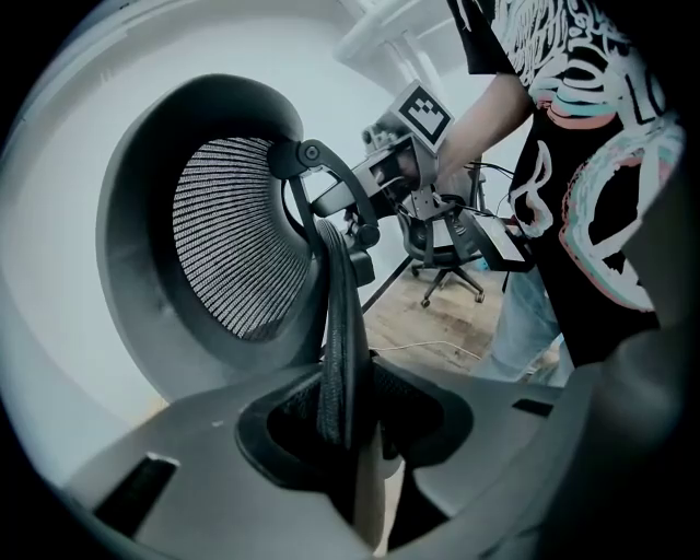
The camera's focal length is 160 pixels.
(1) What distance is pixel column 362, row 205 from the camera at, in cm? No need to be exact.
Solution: 16 cm.
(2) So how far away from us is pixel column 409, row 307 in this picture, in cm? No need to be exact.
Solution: 124 cm.
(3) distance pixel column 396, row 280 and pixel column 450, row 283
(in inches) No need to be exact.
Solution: 19 in.
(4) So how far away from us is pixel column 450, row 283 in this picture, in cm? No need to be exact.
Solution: 120 cm.
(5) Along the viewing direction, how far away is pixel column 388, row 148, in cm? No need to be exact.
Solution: 15 cm.
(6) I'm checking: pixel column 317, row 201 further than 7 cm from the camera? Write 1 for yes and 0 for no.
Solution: 1
